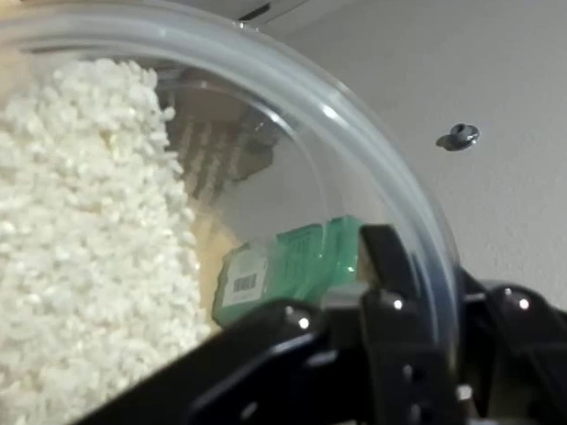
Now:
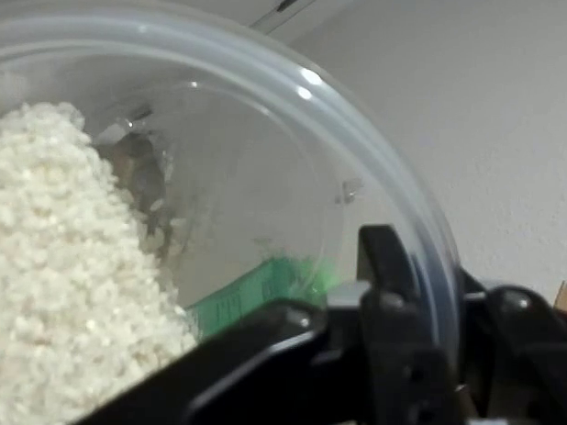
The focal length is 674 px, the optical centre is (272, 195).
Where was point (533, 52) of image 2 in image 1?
out of view
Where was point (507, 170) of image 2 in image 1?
out of view
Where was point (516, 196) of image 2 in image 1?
out of view
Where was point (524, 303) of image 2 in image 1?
on the gripper
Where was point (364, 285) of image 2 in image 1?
on the gripper
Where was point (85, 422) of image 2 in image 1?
on the gripper
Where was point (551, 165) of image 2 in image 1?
out of view
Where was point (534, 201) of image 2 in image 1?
out of view
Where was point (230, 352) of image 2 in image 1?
on the gripper
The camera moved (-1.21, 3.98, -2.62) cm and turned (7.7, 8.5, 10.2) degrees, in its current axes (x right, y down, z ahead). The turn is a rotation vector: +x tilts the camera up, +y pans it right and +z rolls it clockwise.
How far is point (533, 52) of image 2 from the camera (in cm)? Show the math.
Same point in image 1: out of view, so can't triangulate
Depth ≈ 156.5 cm
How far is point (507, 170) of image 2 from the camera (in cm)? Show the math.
Same point in image 1: out of view, so can't triangulate
Depth ≈ 133.7 cm
